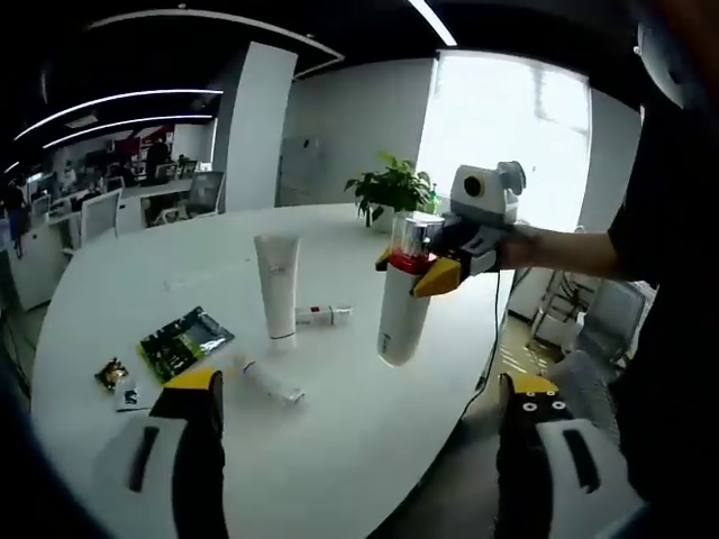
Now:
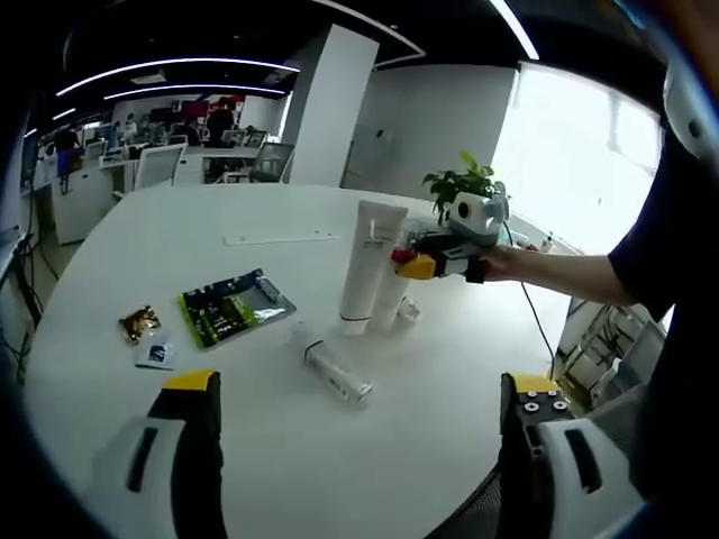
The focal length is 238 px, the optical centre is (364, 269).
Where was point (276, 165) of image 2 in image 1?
[210, 194]
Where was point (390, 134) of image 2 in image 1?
[316, 142]
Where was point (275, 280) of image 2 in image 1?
[213, 314]
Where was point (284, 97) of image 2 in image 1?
[212, 120]
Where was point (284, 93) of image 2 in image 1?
[212, 117]
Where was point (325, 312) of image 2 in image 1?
[258, 335]
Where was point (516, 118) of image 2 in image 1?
[438, 106]
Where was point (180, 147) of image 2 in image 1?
[117, 193]
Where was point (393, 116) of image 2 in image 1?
[318, 124]
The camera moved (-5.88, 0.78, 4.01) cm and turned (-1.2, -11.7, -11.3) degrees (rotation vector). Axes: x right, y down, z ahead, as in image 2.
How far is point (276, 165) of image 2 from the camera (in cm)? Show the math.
Same point in image 1: (210, 194)
Lens distortion: too large to triangulate
Depth by eye ≈ 191.2 cm
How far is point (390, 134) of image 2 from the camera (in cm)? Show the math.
Same point in image 1: (316, 142)
Lens distortion: too large to triangulate
Depth by eye ≈ 302.9 cm
